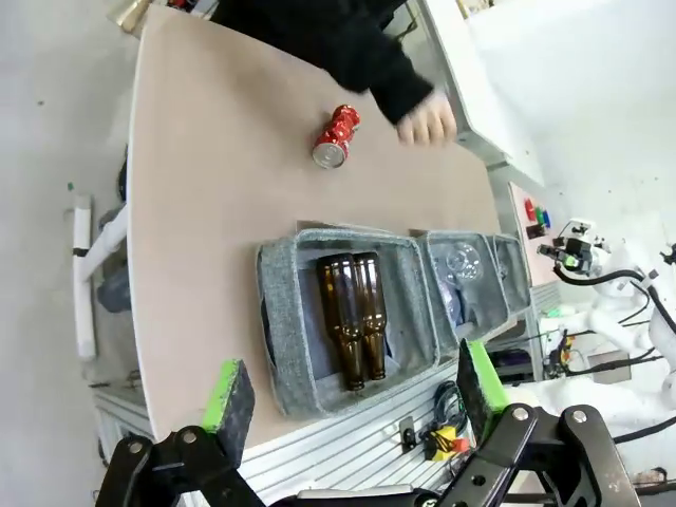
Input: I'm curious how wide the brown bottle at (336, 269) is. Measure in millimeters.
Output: 51 mm.
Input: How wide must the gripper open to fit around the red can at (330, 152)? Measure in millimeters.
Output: 45 mm.
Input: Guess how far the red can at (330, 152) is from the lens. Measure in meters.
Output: 0.59 m.
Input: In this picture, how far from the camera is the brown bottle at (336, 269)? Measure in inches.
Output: 21 in.
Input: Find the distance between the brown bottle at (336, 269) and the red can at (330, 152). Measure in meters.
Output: 0.19 m.
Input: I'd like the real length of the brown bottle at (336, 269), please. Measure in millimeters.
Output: 199 mm.
